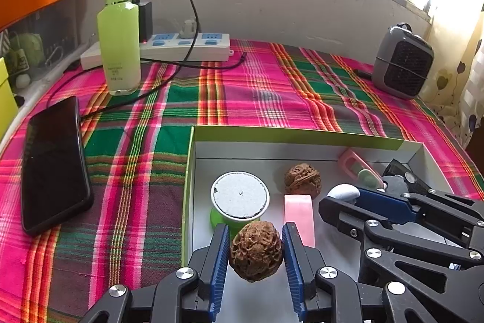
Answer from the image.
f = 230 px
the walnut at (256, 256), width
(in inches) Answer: 1.1 inches
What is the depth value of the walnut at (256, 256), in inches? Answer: 3.9 inches
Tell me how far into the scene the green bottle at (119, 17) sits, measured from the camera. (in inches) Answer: 6.4 inches
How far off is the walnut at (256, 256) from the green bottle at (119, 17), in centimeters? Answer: 25.1 centimeters
